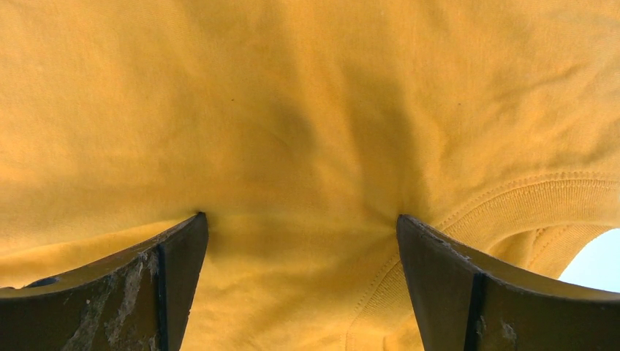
Input: Let me know the depth of the spot at (62,167). [centimeters] Return JSON.
Output: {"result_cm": 14.4}
Input: The ribbed collar at (526,201) from the shirt at (292,110), distance? [centimeters] Return JSON.
Output: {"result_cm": 11.4}
Input: How far from the camera would you say the ribbed collar at (526,201) is? [centimeters] Return JSON.
Output: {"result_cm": 14.4}
Input: Checking: how far is the shirt at (292,110) from my camera right now? [centimeters] Return JSON.
Output: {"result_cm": 13.7}
